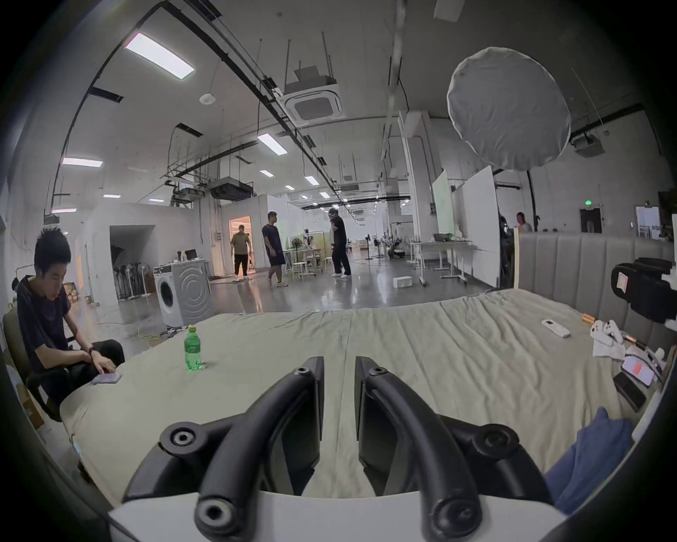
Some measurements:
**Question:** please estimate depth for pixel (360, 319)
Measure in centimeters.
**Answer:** 92 cm

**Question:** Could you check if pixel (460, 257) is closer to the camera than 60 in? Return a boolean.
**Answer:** false

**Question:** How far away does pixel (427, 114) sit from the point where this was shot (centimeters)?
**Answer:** 495 cm

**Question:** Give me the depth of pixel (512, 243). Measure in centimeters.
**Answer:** 298 cm

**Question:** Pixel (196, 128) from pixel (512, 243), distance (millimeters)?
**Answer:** 8730 mm

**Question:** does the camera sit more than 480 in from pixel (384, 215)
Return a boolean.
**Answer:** false

